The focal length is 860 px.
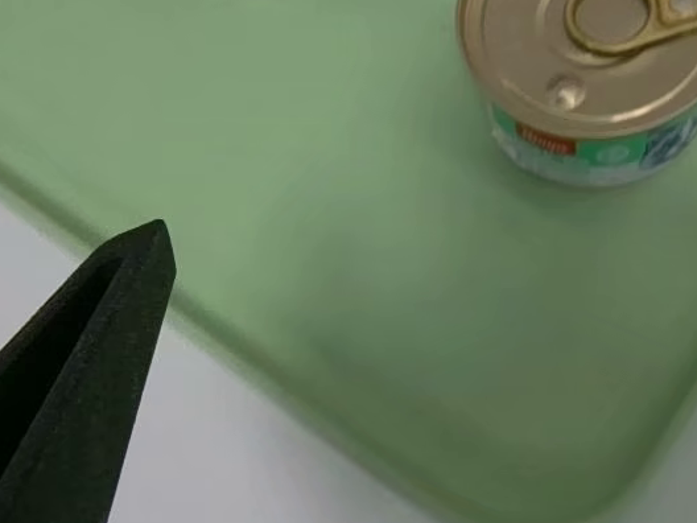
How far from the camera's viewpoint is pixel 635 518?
0.633 ft

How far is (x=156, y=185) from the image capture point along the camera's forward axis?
0.254 m

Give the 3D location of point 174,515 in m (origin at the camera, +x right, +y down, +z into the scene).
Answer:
(-0.044, 0.065, 0.221)

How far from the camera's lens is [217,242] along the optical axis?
243mm

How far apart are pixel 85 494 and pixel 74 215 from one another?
179mm

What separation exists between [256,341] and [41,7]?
13.9 cm

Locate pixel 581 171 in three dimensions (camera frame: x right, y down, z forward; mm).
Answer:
(57, -22, 205)

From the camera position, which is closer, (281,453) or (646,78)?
(646,78)

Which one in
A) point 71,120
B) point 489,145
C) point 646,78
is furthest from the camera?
point 71,120

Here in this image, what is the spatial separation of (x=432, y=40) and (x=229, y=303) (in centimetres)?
9.4

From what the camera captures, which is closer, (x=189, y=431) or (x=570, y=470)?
(x=570, y=470)

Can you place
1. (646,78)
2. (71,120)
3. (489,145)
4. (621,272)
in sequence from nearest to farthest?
(646,78), (621,272), (489,145), (71,120)

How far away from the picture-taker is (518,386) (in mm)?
209

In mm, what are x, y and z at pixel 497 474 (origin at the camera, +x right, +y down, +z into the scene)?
(36, 51, 203)

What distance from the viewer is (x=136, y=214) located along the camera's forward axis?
9.92 inches

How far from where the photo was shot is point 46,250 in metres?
0.257

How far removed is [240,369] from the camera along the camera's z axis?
228 millimetres

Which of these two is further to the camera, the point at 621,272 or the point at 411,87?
the point at 411,87

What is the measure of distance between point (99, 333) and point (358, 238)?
0.459ft

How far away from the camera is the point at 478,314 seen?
8.54 inches

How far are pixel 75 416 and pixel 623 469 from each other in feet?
0.477

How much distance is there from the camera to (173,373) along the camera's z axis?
9.23 inches

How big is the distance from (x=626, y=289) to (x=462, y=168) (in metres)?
0.055
